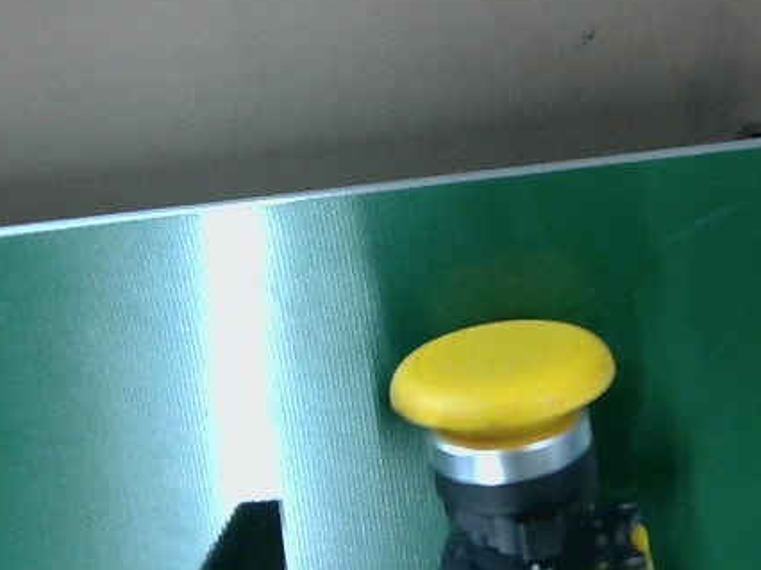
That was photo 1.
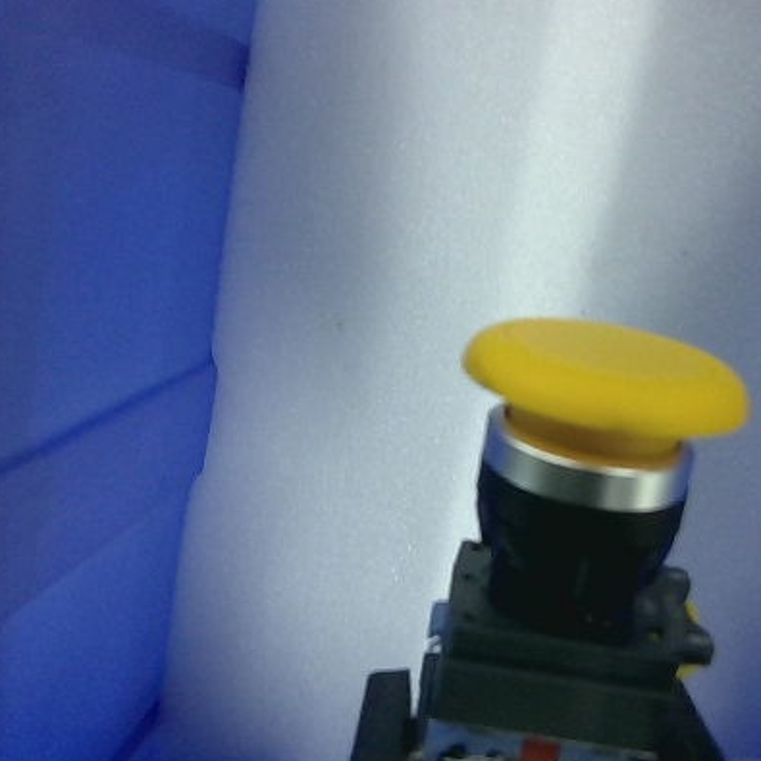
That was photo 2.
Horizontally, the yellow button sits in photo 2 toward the right.
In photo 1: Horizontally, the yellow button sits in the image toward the right.
